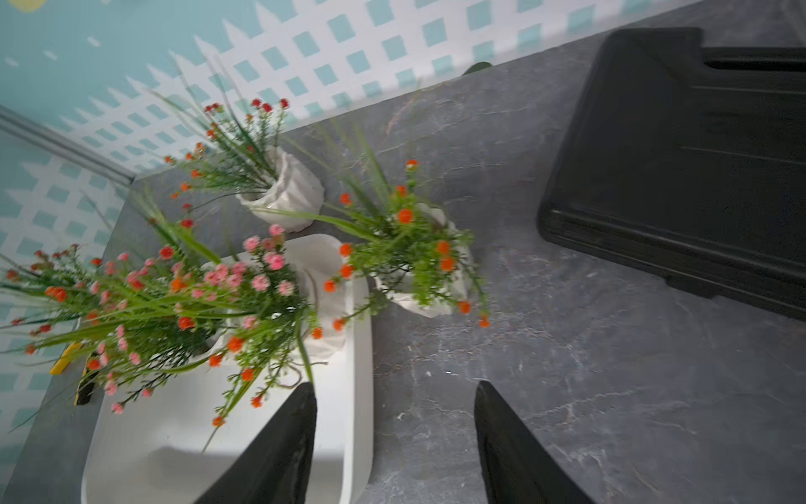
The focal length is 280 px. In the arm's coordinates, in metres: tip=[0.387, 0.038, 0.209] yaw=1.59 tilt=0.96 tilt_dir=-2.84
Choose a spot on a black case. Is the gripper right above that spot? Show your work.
Black case: at (676, 190)
Where the gripper would land: (477, 393)
Offset right in the image ≈ 0.159 m
Offset up in the image ≈ 0.123 m
Image right, in the arm's axes = (cos(yaw), sin(yaw)) = (cos(1.59), sin(1.59)) = (-0.019, 1.000)
Image up, in the arm's axes = (-sin(yaw), cos(yaw)) = (-1.000, -0.019)
Move = offset right × image right + offset up × image up = 0.159 × (-0.019, 1.000) + 0.123 × (-1.000, -0.019) = (-0.126, 0.157) m
Goal = tip + move = (0.387, 0.038) + (-0.126, 0.157) = (0.261, 0.195) m
Distance to move = √((-0.126)² + 0.157²) = 0.201 m
Lined up (within 0.02 m)? 0.201 ≥ 0.02, so no
